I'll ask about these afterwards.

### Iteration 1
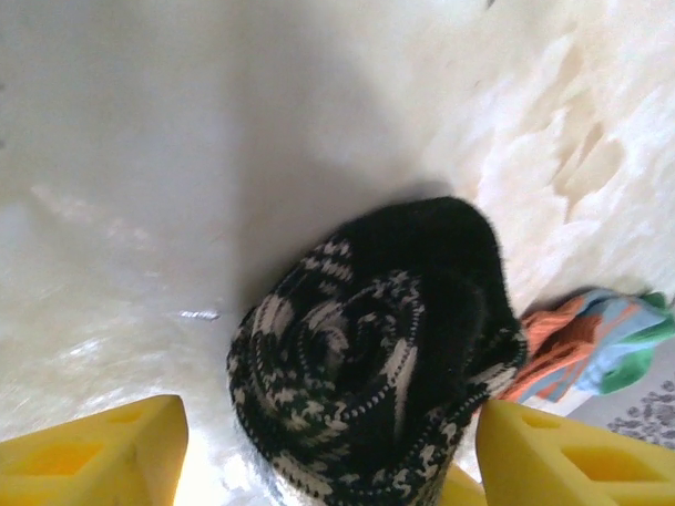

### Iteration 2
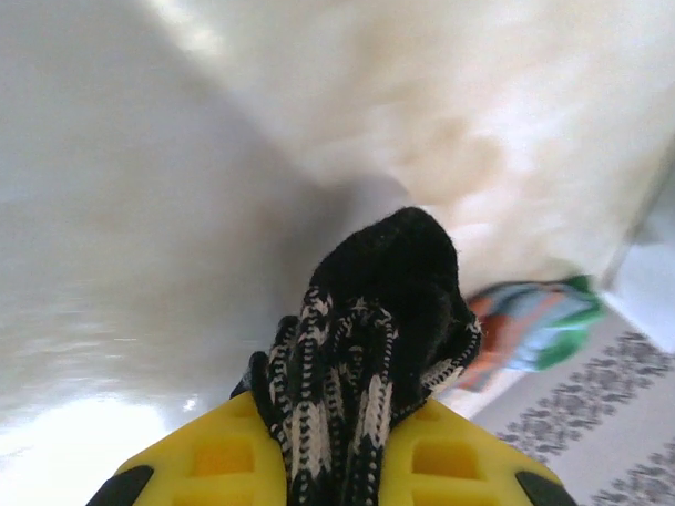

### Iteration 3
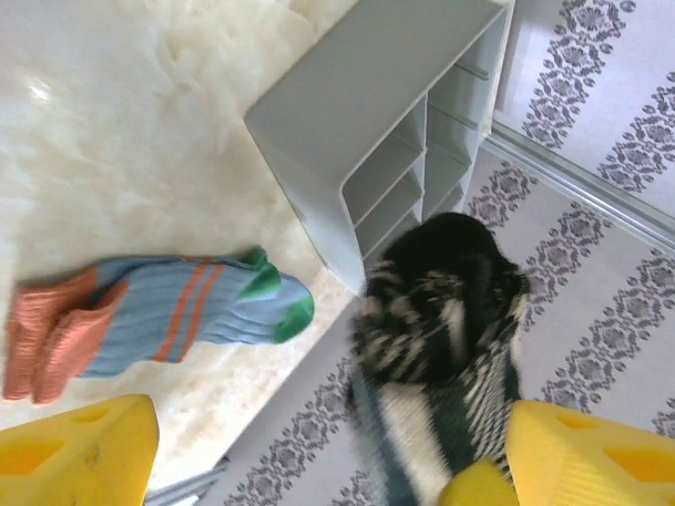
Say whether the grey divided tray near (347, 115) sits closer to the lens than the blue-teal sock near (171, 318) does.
yes
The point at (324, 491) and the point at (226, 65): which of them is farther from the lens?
the point at (324, 491)
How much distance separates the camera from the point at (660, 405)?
~61.9 cm
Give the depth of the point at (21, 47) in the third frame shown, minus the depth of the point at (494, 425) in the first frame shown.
6.7 cm
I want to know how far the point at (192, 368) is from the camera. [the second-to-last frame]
~11.0 cm
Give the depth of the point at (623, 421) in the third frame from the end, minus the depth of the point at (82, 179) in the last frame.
42.7 cm
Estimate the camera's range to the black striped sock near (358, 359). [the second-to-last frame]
~7.8 cm
